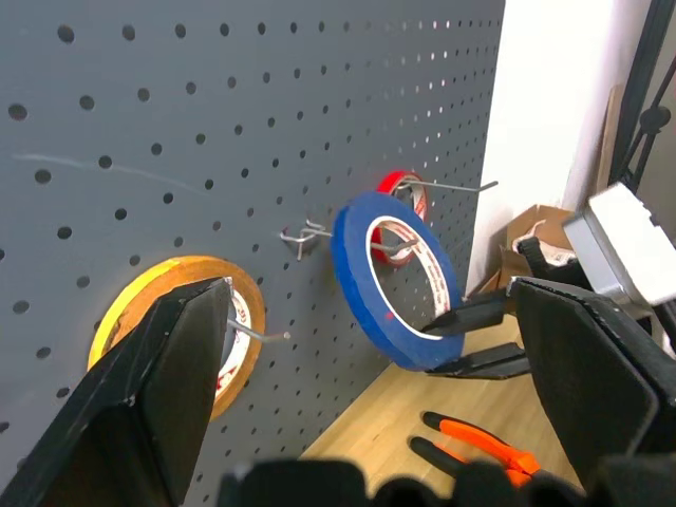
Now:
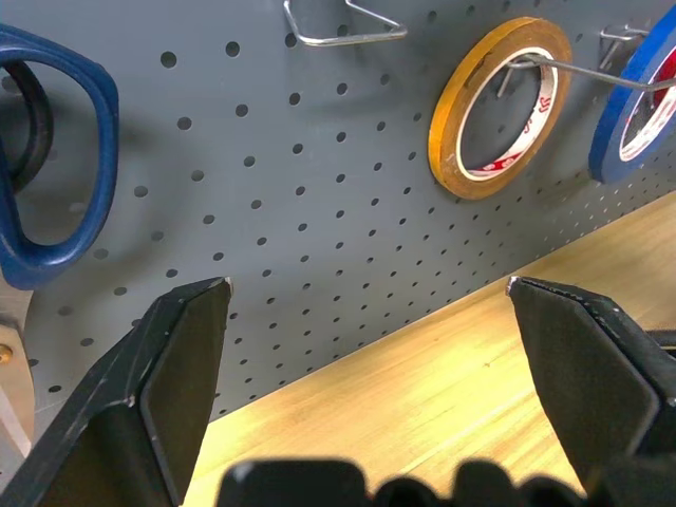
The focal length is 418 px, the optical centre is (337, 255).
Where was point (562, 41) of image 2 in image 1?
[237, 273]
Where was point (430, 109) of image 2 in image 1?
hidden
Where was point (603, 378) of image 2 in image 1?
on the gripper
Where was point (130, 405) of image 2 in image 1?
on the gripper
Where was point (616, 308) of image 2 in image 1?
on the gripper
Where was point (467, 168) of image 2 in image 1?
hidden
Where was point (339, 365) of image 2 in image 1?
out of view
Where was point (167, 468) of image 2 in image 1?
on the gripper
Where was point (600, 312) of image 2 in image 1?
on the gripper
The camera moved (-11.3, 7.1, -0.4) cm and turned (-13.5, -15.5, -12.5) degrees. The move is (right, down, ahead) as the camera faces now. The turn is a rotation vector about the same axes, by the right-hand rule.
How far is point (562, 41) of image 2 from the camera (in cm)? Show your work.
In image 1: (237, 273)
Lens distortion: small
Without the rotation = (237, 273) rotated by (13.5, 15.5, 12.5) degrees = (360, 165)
Disparity in x = 360 - 562 = -202 px
Pixels from centre = 360 - 337 = 23 px
Depth = (focal length * move right - pixels from centre * move ahead) / disparity = (418 * (-11.3) - 23 * (-0.4)) / (-202) = (-4723.4 - (-9.2)) / (-202) = -4714.2 / (-202) = 23.3 cm
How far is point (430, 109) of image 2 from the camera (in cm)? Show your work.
In image 1: hidden, so can't triangulate
Depth by eye ~ 22.4 cm
